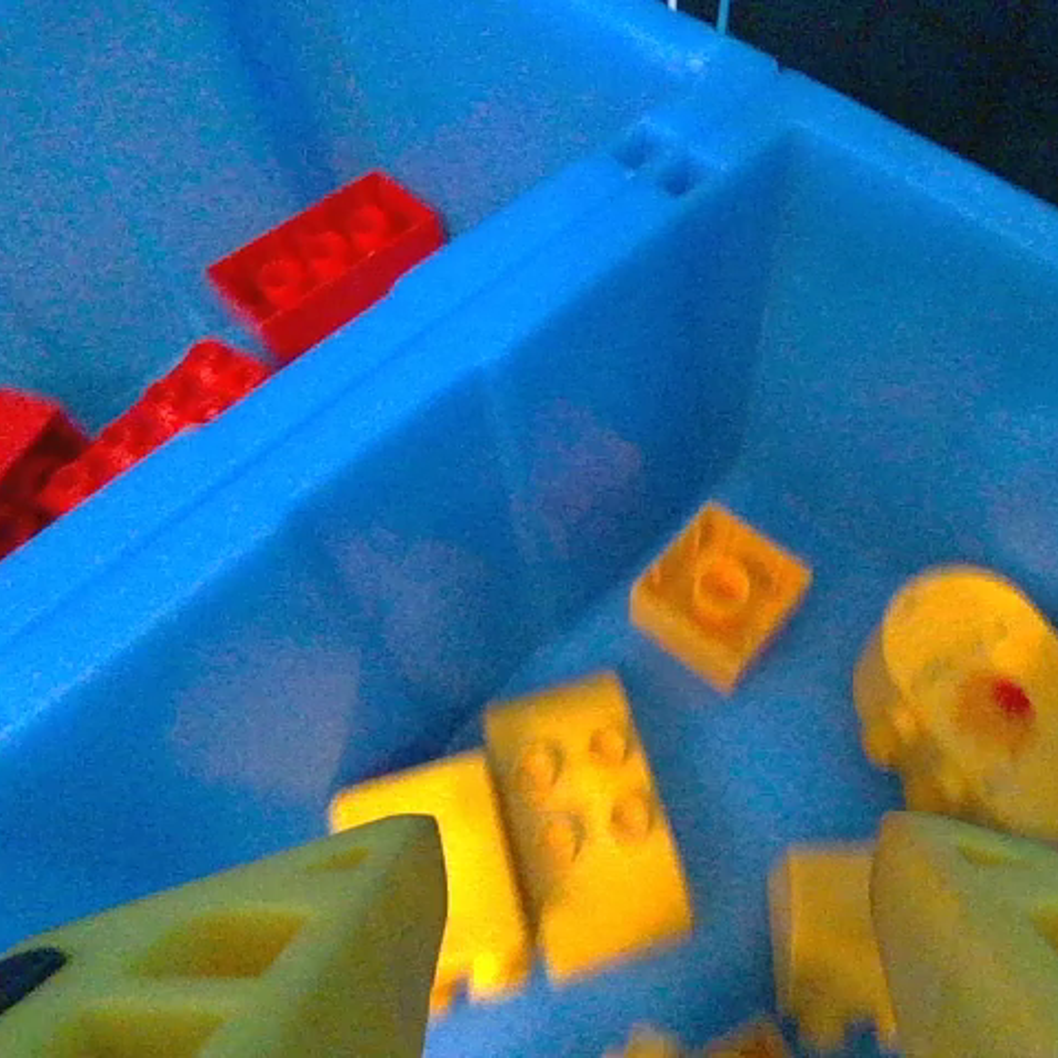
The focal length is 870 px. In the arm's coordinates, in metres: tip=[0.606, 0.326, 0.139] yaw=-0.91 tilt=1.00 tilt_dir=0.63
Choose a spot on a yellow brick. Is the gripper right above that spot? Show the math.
Yellow brick: pixel (587, 827)
Spot straight below the gripper: (639, 947)
Offset right in the picture ≈ -0.011 m
Offset up in the picture ≈ 0.024 m
Picture right, in the arm's axes = (cos(yaw), sin(yaw)) = (cos(-0.91), sin(-0.91)) = (0.614, -0.790)
Picture up, in the arm's axes = (-sin(yaw), cos(yaw)) = (0.790, 0.614)
Move = offset right * picture right + offset up * picture up = -0.011 * (0.614, -0.790) + 0.024 * (0.790, 0.614) = (0.012, 0.023) m
Target = tip + move = (0.606, 0.326) + (0.012, 0.023) = (0.618, 0.349) m
Distance to move = sqrt(0.012^2 + 0.023^2) = 0.026 m
Lined up (within 0.02 m)? 0.026 >= 0.02, so no
